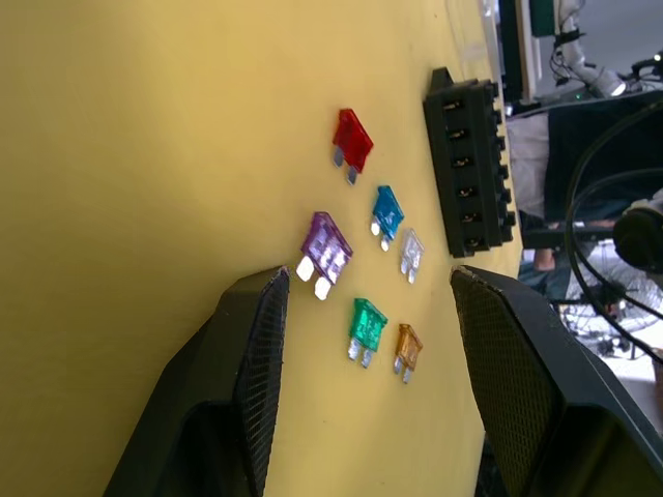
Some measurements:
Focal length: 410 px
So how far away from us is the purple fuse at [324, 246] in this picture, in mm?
I'd estimate 116 mm.
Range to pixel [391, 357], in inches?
It's 6 in away.
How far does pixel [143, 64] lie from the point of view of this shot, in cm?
Around 7 cm.
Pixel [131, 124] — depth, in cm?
Approximately 7 cm.
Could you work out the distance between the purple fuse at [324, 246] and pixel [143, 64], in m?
I get 0.06 m.
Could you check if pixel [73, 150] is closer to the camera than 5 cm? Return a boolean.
False
